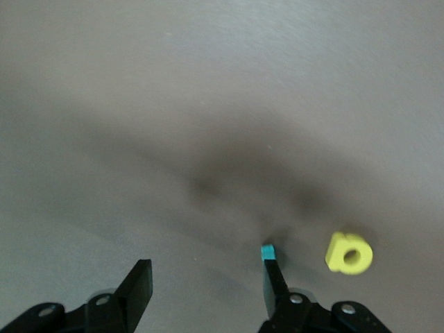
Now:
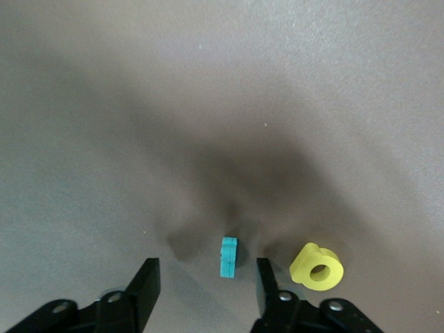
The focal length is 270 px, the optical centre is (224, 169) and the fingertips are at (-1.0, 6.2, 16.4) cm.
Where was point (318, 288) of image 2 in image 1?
[355, 272]
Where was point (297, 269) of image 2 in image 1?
[332, 258]
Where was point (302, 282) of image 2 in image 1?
[339, 269]
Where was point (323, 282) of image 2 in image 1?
[356, 265]
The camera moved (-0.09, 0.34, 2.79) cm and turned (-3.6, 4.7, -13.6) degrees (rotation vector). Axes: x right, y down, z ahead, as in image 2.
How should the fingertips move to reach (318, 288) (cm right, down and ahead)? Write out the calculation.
In image 1: (355, 272)
Lens distortion: small
Without the rotation = (355, 272) rotated by (3.6, -4.7, 13.6) degrees = (302, 274)
Shift in x = 302 - 318 = -16 px
Pixels from centre = 302 - 224 = 78 px
Depth = (focal length · move right - pixels from centre · move ahead) / shift = (270 · (-0.09) - 78 · 2.79) / (-16) = (-24.3 - 217.62) / (-16) = -241.92 / (-16) = 15.1 cm
Right of the camera ≈ 5.3 cm
Down from the camera ≈ 6.8 cm
Offset = (right, down, depth) - fingertips = (5.3, 6.8, 15.1) - (-1.0, 6.2, 16.4) = (6.3, 0.6, -1.3) cm
Between the fingers? no
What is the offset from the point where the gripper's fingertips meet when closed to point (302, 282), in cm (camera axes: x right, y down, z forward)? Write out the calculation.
In image 1: (339, 269)
Lens distortion: small
Without the rotation = (339, 269) rotated by (3.6, -4.7, 13.6) degrees = (288, 268)
Shift in x = 288 - 302 = -14 px
Pixels from centre = 288 - 224 = 64 px
Depth = (focal length · move right - pixels from centre · move ahead) / shift = (270 · (-0.09) - 64 · 2.79) / (-14) = (-24.3 - 178.56) / (-14) = -202.86 / (-14) = 14.5 cm
Right of the camera = (x - centre x) · depth / focal length = (302 - 224) · 14.5 / 270 = 4.2 cm
Down from the camera = (y - centre y) · depth / focal length = (282 - 169) · 14.5 / 270 = 6.1 cm
Offset = (right, down, depth) - fingertips = (4.2, 6.1, 14.5) - (-1.0, 6.2, 16.4) = (5.2, -0.1, -1.9) cm
Between the fingers? no
